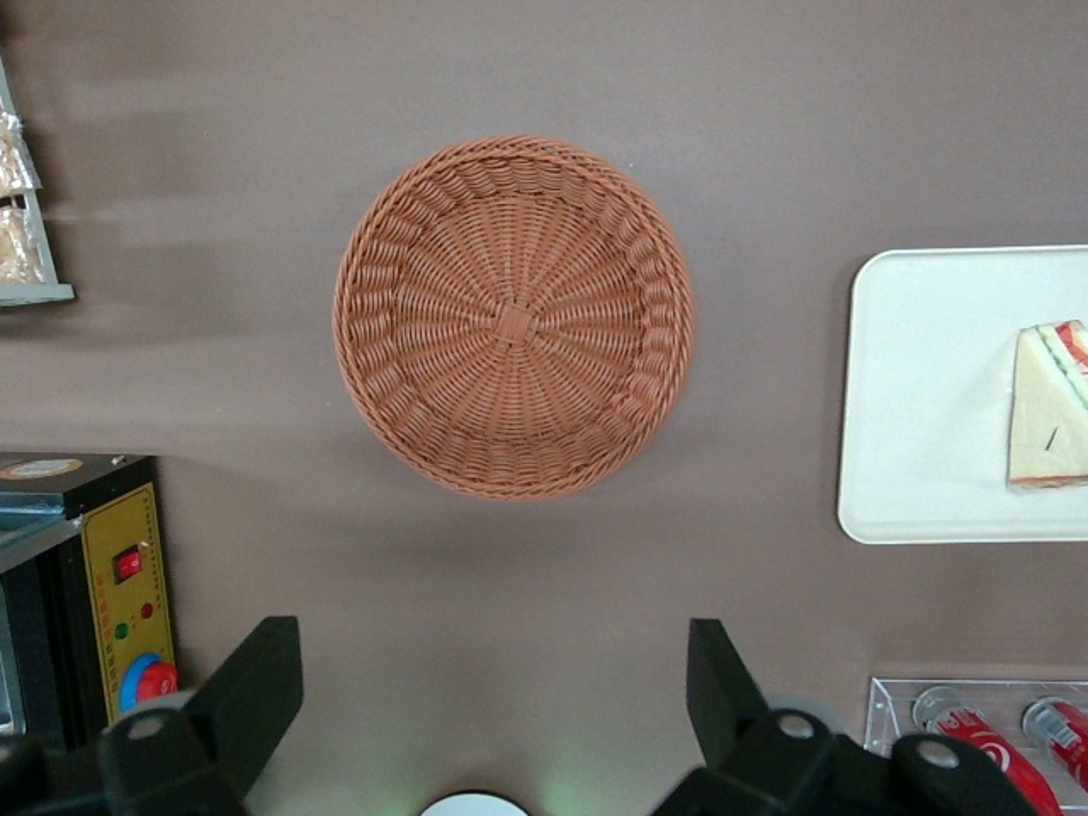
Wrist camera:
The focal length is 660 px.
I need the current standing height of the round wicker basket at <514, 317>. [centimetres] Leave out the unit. 5.9
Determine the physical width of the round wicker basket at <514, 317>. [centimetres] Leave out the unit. 28.8
